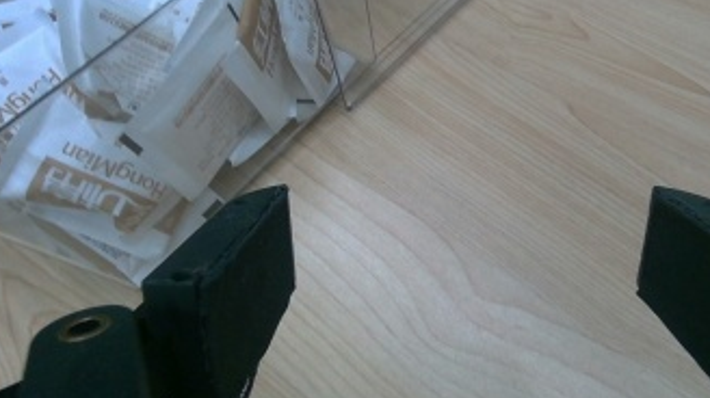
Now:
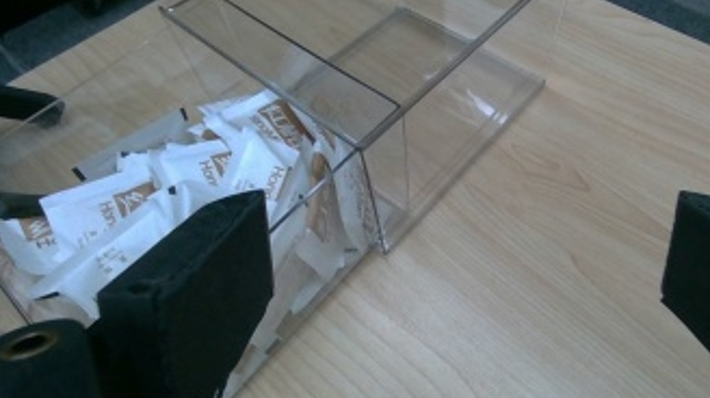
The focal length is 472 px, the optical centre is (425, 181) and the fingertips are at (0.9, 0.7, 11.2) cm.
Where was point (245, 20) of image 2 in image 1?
out of view
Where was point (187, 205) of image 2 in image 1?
[82, 20]
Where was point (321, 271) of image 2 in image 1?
[266, 115]
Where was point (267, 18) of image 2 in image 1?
out of view
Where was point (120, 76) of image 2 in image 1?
out of view
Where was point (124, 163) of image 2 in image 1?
out of view
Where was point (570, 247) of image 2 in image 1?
[566, 96]
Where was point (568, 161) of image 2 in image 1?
[562, 10]
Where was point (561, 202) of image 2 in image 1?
[555, 51]
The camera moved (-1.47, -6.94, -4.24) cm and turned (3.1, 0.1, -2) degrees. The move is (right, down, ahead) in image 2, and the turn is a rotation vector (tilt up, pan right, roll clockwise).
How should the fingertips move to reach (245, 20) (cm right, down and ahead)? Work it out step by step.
Match in image 1: out of view, so can't triangulate
Depth by eye ≈ 26.0 cm
Right of the camera = (x - centre x) × depth / focal length = (245 - 425) × 26.0 / 472 = -9.9 cm
Down from the camera = (y - centre y) × depth / focal length = (20 - 181) × 26.0 / 472 = -8.9 cm
From the fingertips = (right, down, depth) - fingertips = (-9.9, -8.9, 26.0) - (0.9, 0.7, 11.2) = (-10.8, -9.6, 14.8) cm
Between the fingers? no
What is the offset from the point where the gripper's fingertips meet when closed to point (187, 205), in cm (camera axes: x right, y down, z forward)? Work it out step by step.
Match in image 1: (82, 20)
Lens distortion: small
With the camera's turn undone = (82, 20) rotated by (-3.1, -0.1, 2) degrees = (92, 36)
Disparity in y = 36 - 205 = -169 px
Pixels from centre = 36 - 181 = -145 px
Depth = (focal length × move down - pixels from centre × move ahead) / disparity = (472 × (-6.94) - (-145) × (-4.24)) / (-169) = (-3275.68 - 614.8) / (-169) = -3890.48 / (-169) = 23.0 cm
Right of the camera = (x - centre x) × depth / focal length = (187 - 425) × 23.0 / 472 = -11.6 cm
Down from the camera = (y - centre y) × depth / focal length = (205 - 181) × 23.0 / 472 = 1.2 cm
From the fingertips = (right, down, depth) - fingertips = (-11.6, 1.2, 23.0) - (0.9, 0.7, 11.2) = (-12.5, 0.5, 11.8) cm
Between the fingers? no
